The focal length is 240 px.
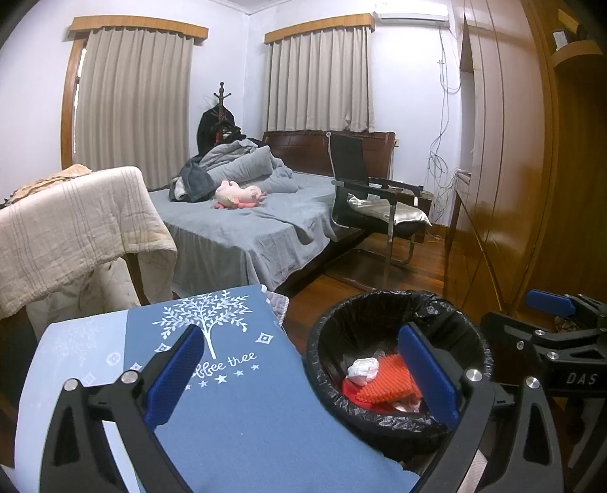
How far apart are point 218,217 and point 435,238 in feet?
7.170

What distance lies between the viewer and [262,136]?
3.097m

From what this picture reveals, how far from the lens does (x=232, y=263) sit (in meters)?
0.957

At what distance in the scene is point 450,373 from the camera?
69 mm

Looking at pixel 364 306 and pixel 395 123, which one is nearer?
pixel 364 306

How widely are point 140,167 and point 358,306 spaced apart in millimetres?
2715

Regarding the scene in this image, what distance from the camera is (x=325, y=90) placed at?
2417 mm

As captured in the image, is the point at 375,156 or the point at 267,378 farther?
the point at 375,156

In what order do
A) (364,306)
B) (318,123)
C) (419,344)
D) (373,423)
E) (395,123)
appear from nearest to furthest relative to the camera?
1. (419,344)
2. (373,423)
3. (364,306)
4. (395,123)
5. (318,123)

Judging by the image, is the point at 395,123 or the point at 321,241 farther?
the point at 395,123

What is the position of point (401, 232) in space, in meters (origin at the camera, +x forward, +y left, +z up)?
(1.234, -0.526, 0.080)

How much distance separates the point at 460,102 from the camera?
179.5 cm

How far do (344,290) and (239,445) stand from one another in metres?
1.259

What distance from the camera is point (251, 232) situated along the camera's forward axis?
40.17 inches

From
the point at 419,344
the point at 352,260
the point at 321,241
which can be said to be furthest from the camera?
the point at 352,260

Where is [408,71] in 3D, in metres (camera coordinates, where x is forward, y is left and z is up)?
(1.943, -1.137, 1.912)

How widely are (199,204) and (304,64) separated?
231.0cm

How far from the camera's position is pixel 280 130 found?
2.902 meters

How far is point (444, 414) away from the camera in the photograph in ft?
0.198

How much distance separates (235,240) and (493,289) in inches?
35.55

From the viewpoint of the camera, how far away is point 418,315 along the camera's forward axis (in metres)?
0.463

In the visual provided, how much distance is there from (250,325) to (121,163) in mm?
2557

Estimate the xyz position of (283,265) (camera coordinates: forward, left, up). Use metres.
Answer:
(1.160, 0.095, -0.093)
